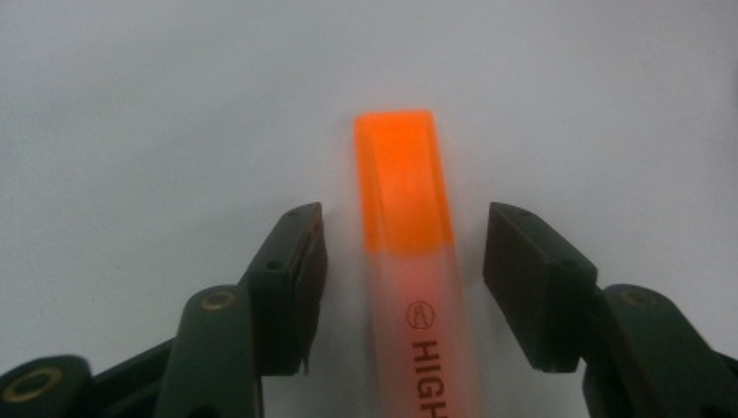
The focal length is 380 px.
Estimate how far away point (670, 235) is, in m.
0.12
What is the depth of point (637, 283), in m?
0.11
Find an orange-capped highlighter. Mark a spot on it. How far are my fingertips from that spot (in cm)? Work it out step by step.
Where the fingertips would meet: pixel (401, 234), depth: about 11.4 cm
Orange-capped highlighter: pixel (422, 335), depth: about 9.3 cm
Ahead = object depth - fingertip depth = 9.3 - 11.4 = -2.1 cm
Right of the fingertips: about 0.3 cm
Down from the fingertips: about 2.4 cm
Distance = sqrt(ahead^2 + right^2 + down^2) = sqrt((-2.1)^2 + 0.3^2 + 2.4^2) = 3.2 cm
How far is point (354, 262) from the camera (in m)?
0.11
